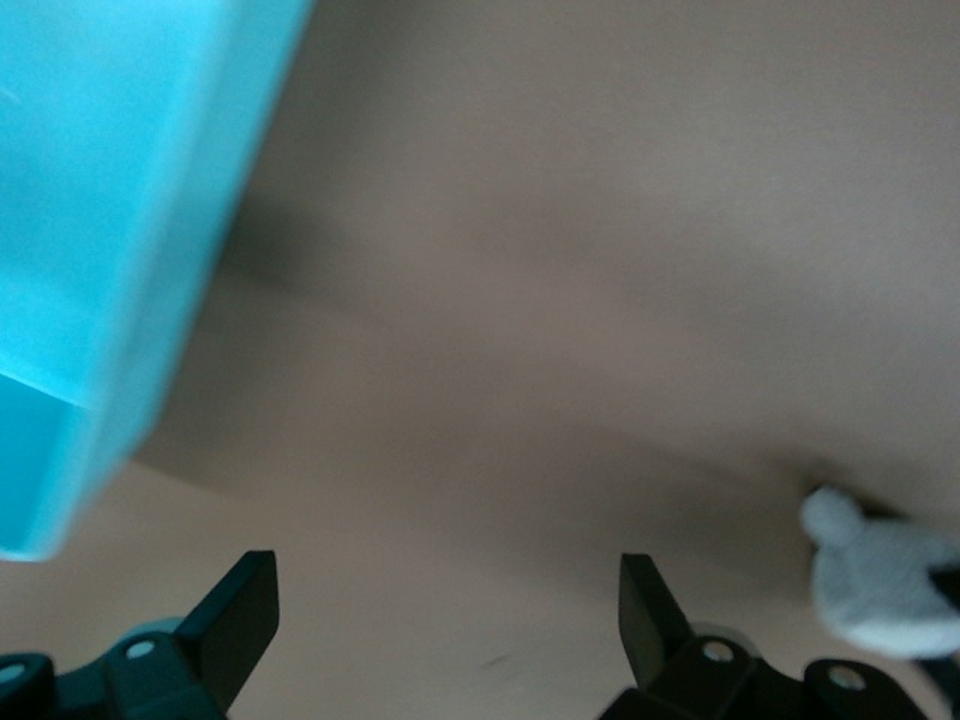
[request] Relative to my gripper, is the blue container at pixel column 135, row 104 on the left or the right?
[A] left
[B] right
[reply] [A] left
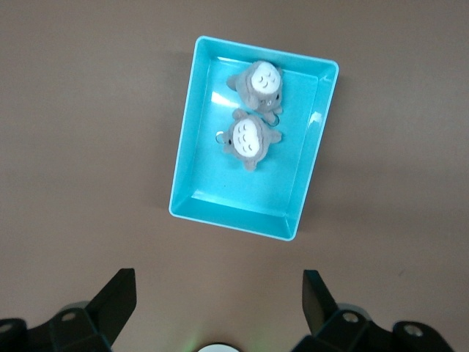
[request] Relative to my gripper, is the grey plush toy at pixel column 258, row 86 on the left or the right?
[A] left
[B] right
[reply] [B] right
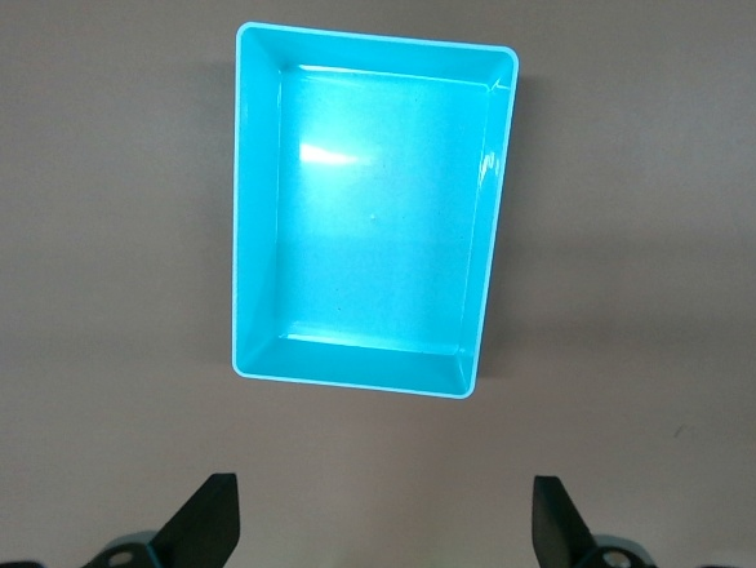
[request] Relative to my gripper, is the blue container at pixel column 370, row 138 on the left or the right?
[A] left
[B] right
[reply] [A] left
